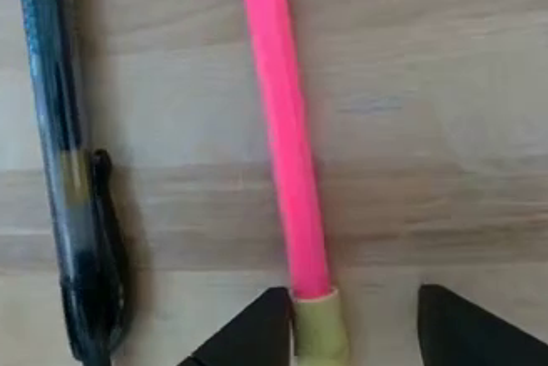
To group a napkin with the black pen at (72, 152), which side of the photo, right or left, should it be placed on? left
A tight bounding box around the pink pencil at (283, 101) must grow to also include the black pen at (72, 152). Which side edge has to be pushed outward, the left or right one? left
